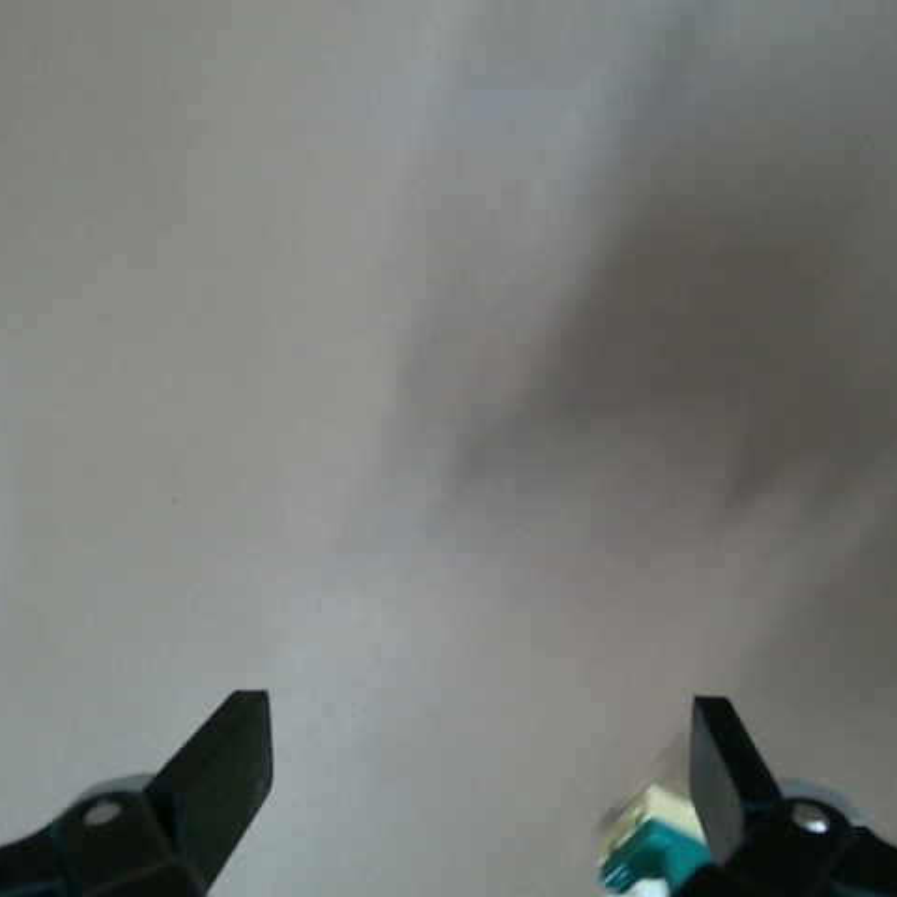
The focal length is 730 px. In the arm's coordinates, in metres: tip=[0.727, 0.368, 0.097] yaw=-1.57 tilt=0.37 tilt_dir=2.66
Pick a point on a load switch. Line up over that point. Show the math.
Load switch: pixel (660, 851)
Where the gripper would land: (552, 500)
Offset right in the picture ≈ 0.047 m
Offset up in the picture ≈ -0.148 m
Picture right, in the arm's axes = (cos(yaw), sin(yaw)) = (cos(-1.57), sin(-1.57)) = (0.001, -1.000)
Picture up, in the arm's axes = (-sin(yaw), cos(yaw)) = (1.000, 0.001)
Move = offset right × picture right + offset up × picture up = 0.047 × (0.001, -1.000) + (-0.148) × (1.000, 0.001) = (-0.148, -0.047) m
Target = tip + move = (0.727, 0.368) + (-0.148, -0.047) = (0.579, 0.321) m
Distance to move = √((-0.148)² + (-0.047)²) = 0.155 m
Lined up before the move (within 0.02 m)? 0.155 ≥ 0.02, so no
